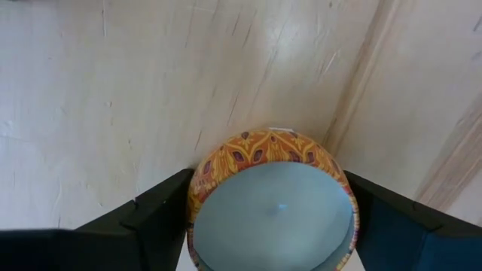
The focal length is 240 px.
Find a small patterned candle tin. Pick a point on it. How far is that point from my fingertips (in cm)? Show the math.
Where the fingertips would meet: pixel (265, 180), depth: about 11.0 cm
Small patterned candle tin: pixel (273, 199), depth: about 8.1 cm
Forward = object depth - fingertip depth = 8.1 - 11.0 = -2.9 cm
Right of the fingertips: about 0.0 cm
Down from the fingertips: about 0.1 cm
Straight-line distance = sqrt(forward^2 + right^2 + down^2) = sqrt((-2.9)^2 + 0.0^2 + 0.1^2) = 2.9 cm
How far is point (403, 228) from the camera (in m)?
0.067
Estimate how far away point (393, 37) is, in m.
0.092
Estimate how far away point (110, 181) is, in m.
0.106
